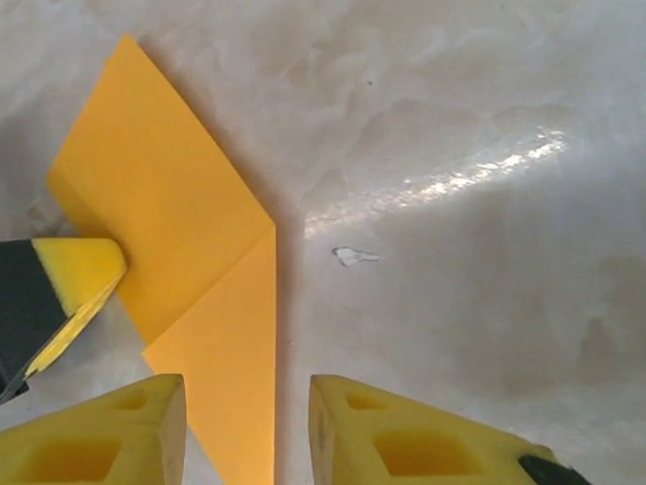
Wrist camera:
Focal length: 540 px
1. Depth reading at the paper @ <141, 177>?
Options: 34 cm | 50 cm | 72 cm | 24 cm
24 cm
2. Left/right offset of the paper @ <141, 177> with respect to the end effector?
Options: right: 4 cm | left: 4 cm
left: 4 cm
